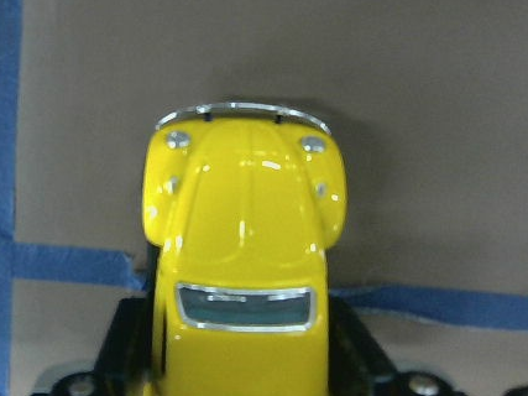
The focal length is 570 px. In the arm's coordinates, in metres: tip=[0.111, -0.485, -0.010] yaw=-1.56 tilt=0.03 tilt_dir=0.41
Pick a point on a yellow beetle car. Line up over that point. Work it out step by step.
Yellow beetle car: at (245, 191)
Spot straight below the gripper: (230, 331)
Gap right in the picture ≈ 0.001 m
Gap up in the picture ≈ 0.045 m
Picture right, in the arm's axes = (cos(yaw), sin(yaw)) = (cos(-1.56), sin(-1.56)) = (0.011, -1.000)
Picture up, in the arm's axes = (-sin(yaw), cos(yaw)) = (1.000, 0.011)
Move = gap right × picture right + gap up × picture up = 0.001 × (0.011, -1.000) + 0.045 × (1.000, 0.011) = (0.045, -0.001) m
New position = tip + move = (0.111, -0.485) + (0.045, -0.001) = (0.156, -0.486) m
Length of the move = √(0.045² + (-0.001)²) = 0.045 m
Lined up before moving (within 0.02 m)? 0.045 ≥ 0.02, so no
